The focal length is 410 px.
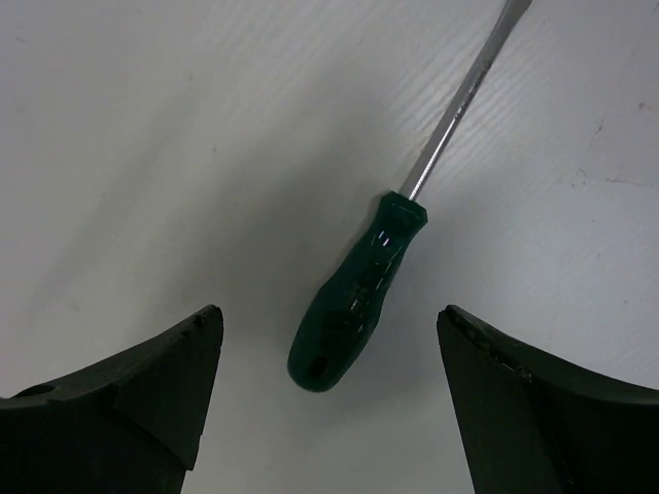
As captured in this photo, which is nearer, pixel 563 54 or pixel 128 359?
pixel 128 359

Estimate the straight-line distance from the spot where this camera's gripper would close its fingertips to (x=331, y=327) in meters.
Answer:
0.037

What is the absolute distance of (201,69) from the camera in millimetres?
180

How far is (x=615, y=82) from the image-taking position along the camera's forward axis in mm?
165

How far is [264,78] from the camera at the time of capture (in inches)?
7.03

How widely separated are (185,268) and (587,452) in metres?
0.183

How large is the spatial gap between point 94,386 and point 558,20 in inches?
7.89

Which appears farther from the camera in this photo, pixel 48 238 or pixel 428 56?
pixel 48 238

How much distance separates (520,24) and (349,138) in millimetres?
83

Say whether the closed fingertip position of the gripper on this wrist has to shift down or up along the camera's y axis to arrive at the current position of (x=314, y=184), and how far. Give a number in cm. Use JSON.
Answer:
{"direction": "up", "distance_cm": 5.3}

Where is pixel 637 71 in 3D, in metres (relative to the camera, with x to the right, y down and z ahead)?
(0.124, -0.073, 0.163)

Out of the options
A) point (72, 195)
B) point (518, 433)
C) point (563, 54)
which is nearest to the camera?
point (518, 433)

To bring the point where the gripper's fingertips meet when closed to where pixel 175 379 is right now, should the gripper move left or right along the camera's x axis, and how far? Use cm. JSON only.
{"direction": "left", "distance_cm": 3.8}

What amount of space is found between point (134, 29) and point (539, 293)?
22.1 cm

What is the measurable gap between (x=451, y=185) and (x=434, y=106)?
0.116 feet

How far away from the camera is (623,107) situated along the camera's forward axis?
167 millimetres

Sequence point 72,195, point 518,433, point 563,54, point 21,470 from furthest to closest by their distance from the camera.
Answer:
point 72,195, point 563,54, point 518,433, point 21,470

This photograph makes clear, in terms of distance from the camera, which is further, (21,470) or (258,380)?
(258,380)

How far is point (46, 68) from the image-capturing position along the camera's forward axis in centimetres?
18.7

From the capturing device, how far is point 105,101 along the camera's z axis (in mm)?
188

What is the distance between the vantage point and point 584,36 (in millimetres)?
162

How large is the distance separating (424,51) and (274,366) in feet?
0.545

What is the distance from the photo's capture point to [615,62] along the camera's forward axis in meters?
0.163

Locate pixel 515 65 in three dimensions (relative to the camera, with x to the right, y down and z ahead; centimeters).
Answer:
(7.6, -7.7, 16.8)

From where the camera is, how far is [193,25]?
176mm

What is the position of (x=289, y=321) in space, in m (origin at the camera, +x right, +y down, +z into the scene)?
(-0.023, 0.036, 0.205)

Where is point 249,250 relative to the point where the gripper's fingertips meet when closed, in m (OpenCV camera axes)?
(-0.039, -0.023, 0.049)
